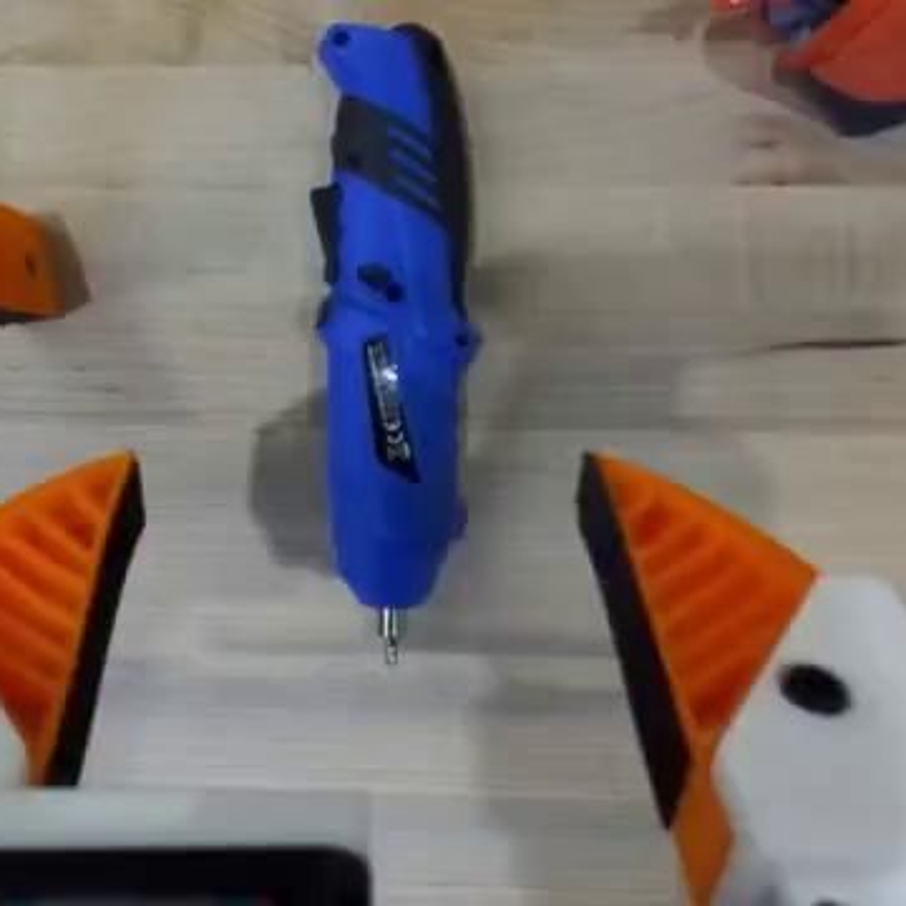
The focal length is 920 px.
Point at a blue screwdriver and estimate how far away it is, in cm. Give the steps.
Position in the image: (388, 300)
Edge pixels: (320, 341), (476, 335)
Span in pixels = √((476 - 320)² + (341 - 335)²) = 156 px
Actual span ≈ 5.4 cm
Distance = focal length · actual span / span in pixels = 920 · 5.4 / 156 = 31.8 cm
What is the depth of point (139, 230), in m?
0.35
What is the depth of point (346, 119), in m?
0.32
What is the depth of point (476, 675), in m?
0.36
